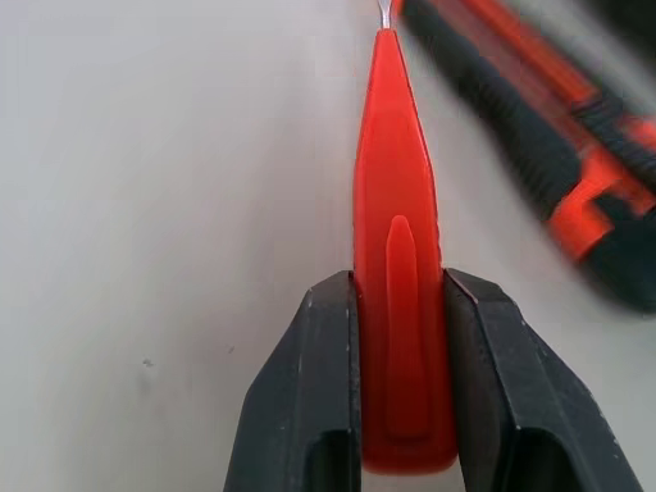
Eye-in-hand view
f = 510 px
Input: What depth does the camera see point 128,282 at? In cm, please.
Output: 11.2 cm
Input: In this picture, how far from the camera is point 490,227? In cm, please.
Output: 11.5 cm
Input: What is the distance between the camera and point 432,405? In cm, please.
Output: 7.9 cm
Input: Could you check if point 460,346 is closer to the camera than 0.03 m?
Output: no
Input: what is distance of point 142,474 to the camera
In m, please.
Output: 0.090 m
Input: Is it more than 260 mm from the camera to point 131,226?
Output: no
